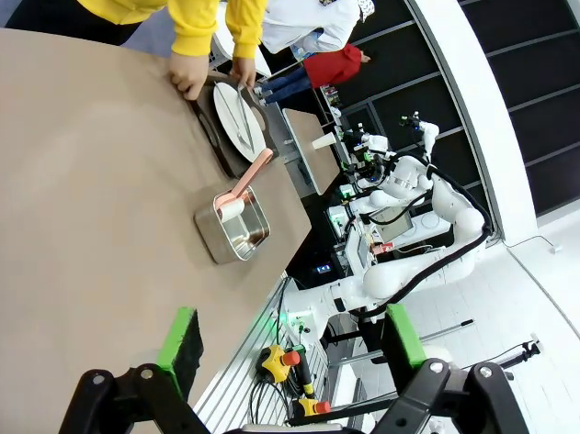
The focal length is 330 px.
What's the camera's distance to the plate at pixel x=242, y=121?
Answer: about 3.0 feet
From where this photo was taken, how far away is pixel x=515, y=310?
Answer: about 9.7 feet
Distance of pixel x=556, y=159 relative to the plate at pixel x=242, y=121?
Answer: about 16.5 feet
Tell me how far into the scene pixel x=51, y=65 sits, measured from the camera.
Answer: about 1.2 feet
What distance separates pixel x=490, y=42 from the camera?
Answer: about 11.6 feet
For this image, is pixel x=368, y=158 less than 3 feet away from the camera?
Answer: no
Is pixel x=556, y=159 less than 20 feet out from the lens?
Answer: yes
How far is pixel x=403, y=55 from pixel x=515, y=310?
Answer: about 11.6 feet
